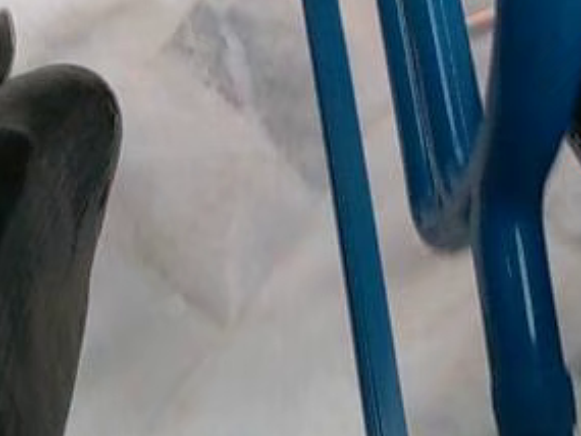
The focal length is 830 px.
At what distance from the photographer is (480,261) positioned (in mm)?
83

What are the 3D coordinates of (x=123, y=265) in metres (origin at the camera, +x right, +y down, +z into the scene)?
(-0.171, 0.047, 0.850)

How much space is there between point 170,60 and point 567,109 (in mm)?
854

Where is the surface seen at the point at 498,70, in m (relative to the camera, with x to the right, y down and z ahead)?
(0.018, -0.013, 0.072)

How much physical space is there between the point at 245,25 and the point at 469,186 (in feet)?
2.836

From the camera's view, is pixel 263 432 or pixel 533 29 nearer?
pixel 533 29

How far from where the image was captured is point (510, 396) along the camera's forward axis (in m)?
0.075

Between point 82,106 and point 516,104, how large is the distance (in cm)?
4.5

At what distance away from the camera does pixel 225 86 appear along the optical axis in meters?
0.904

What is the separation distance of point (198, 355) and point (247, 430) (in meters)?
0.088

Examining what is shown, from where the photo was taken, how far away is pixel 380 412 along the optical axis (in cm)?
14.7

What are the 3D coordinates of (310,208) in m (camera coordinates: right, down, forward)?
(0.022, -0.012, 0.897)

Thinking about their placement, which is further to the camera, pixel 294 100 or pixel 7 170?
pixel 294 100

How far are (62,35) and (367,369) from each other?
2.643 ft

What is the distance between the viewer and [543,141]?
7.8 centimetres

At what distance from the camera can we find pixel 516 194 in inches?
3.19

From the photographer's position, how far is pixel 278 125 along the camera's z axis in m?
0.908

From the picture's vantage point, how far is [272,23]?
92.7cm

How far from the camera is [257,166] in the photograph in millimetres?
895

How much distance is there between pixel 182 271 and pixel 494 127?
2.612 feet

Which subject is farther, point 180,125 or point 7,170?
point 180,125
